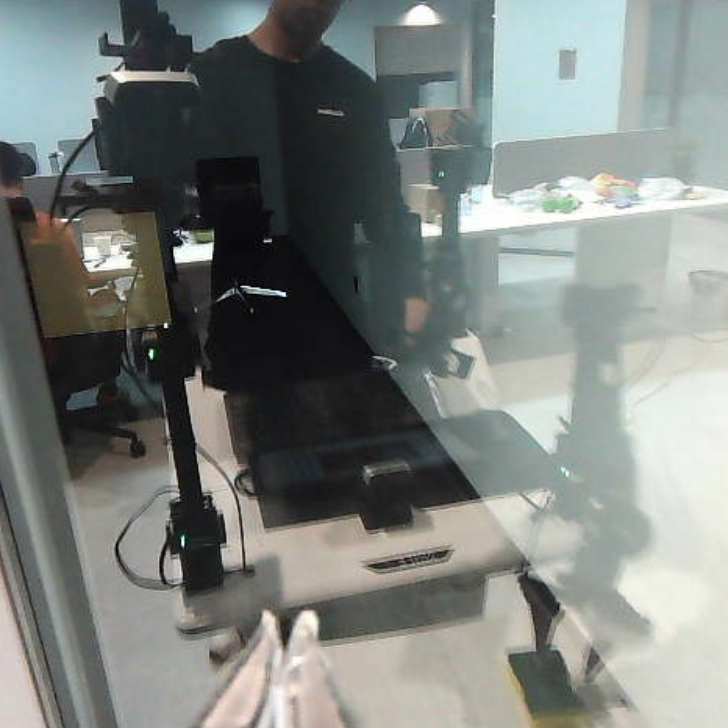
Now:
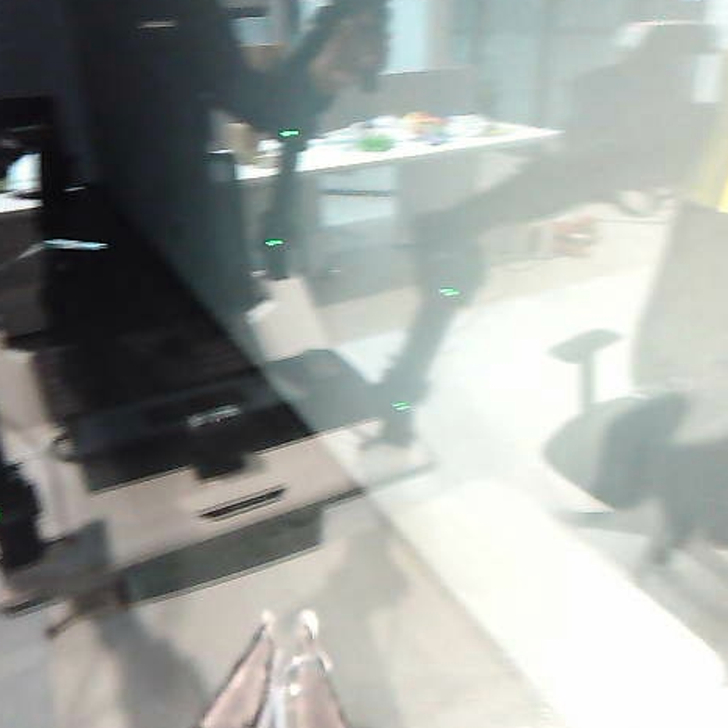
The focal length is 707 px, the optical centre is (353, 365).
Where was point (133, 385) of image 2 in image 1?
[311, 429]
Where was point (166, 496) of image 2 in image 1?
[334, 541]
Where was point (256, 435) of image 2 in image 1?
[424, 491]
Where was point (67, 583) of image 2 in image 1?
[238, 614]
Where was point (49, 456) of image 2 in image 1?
[234, 490]
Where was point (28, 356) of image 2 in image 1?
[223, 394]
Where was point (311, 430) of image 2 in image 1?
[479, 493]
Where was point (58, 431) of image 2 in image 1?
[242, 467]
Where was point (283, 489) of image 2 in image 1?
[448, 551]
